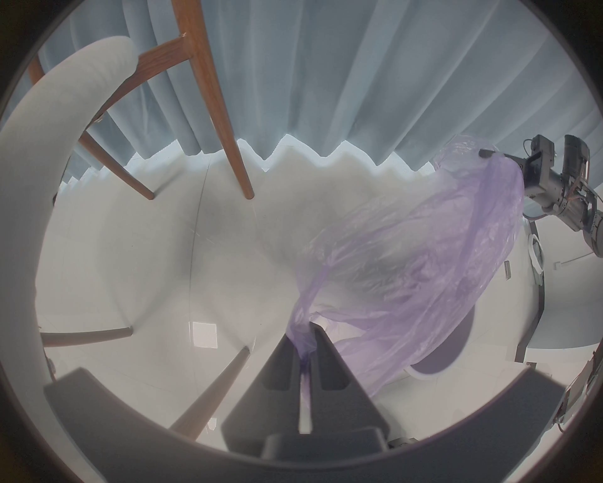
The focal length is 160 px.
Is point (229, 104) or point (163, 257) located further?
point (163, 257)

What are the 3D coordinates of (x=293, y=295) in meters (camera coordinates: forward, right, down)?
(0.405, -0.022, 0.136)

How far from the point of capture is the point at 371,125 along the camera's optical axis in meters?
0.41

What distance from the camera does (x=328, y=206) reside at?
475mm

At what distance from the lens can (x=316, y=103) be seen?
34.2 centimetres

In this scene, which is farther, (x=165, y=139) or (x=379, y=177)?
(x=379, y=177)

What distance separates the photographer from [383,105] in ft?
1.12

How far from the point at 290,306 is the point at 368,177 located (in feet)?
1.59

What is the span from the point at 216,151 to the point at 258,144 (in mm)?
157

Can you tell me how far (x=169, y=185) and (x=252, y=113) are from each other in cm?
35.2

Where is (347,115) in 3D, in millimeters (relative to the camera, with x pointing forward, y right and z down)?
(363, 125, -342)

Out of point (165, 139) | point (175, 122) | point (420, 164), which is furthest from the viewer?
point (420, 164)

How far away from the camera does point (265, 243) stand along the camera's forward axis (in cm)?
42.3

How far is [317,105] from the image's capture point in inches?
13.60

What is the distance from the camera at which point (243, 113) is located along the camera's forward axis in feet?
1.10

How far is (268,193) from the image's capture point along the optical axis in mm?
458

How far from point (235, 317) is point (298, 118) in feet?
1.90

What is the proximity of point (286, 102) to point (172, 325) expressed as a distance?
671 millimetres

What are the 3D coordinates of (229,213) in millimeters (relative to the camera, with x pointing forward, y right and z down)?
(427, -202, -78)

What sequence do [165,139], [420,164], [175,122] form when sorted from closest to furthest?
[175,122]
[165,139]
[420,164]

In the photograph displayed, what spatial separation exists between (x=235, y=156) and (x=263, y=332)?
15.57 inches

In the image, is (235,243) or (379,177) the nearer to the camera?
(235,243)

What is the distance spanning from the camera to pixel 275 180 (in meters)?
0.47
